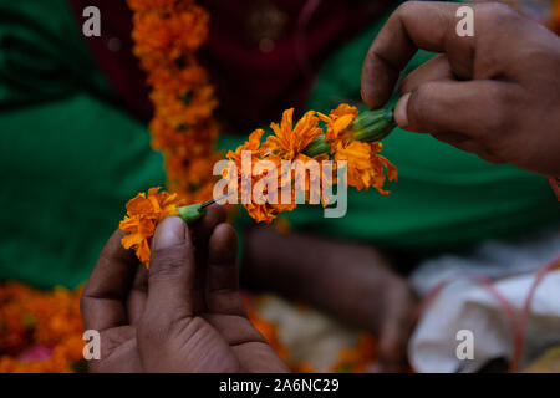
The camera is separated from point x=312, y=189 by 30 centimeters.
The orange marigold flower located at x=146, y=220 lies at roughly 31 centimeters from the camera.
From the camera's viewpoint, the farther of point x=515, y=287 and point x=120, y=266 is point x=515, y=287.
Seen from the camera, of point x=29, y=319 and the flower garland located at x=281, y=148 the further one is point x=29, y=319.
